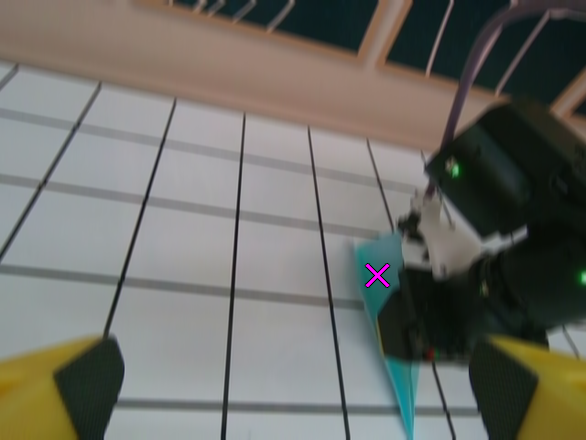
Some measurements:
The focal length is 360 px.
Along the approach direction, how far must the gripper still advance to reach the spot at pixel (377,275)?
It's 24.2 cm.
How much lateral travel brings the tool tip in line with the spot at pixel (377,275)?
Around 8.5 cm to the right.
